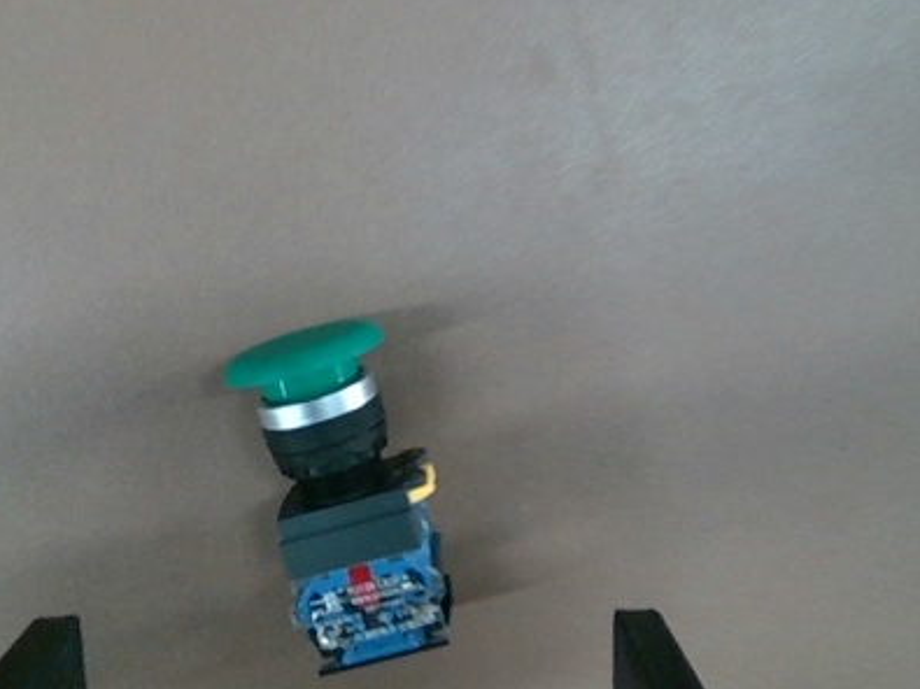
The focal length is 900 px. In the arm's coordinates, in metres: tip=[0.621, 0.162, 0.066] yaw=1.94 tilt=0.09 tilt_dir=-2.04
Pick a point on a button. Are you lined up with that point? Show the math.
Button: pixel (350, 522)
Where the gripper would land: (370, 555)
Offset right in the picture: about -0.004 m
Offset up in the picture: about 0.008 m
Picture right, in the arm's axes = (cos(yaw), sin(yaw)) = (cos(1.94), sin(1.94)) = (-0.361, 0.933)
Picture up, in the arm's axes = (-sin(yaw), cos(yaw)) = (-0.933, -0.361)
Move = offset right * picture right + offset up * picture up = -0.004 * (-0.361, 0.933) + 0.008 * (-0.933, -0.361) = (-0.006, -0.007) m
Target = tip + move = (0.621, 0.162) + (-0.006, -0.007) = (0.615, 0.155) m
Length of the move = sqrt((-0.006)^2 + (-0.007)^2) = 0.009 m
Lined up (within 0.02 m)? 0.009 < 0.02, so yes
